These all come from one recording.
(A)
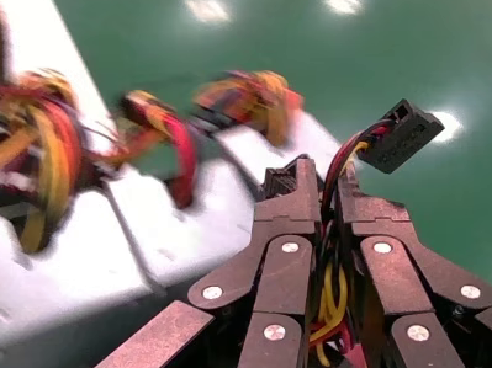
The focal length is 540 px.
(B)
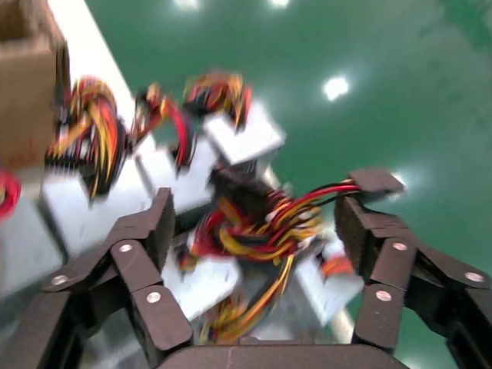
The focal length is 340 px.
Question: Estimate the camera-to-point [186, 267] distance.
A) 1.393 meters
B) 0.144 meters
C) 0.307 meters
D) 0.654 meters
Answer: C

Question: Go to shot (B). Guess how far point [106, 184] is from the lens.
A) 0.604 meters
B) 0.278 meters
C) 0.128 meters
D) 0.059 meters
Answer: B

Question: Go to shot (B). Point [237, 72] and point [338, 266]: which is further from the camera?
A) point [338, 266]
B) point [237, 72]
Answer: B

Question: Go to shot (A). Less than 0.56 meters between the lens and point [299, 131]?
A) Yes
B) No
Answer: A

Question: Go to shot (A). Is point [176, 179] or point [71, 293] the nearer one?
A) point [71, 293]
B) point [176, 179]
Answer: A

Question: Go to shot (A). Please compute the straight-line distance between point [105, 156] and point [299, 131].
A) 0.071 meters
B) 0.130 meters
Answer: B

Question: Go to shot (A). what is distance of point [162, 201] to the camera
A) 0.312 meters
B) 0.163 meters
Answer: A

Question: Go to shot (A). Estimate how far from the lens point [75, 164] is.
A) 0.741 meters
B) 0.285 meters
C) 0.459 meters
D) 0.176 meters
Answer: B

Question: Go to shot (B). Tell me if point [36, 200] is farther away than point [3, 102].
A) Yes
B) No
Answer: B

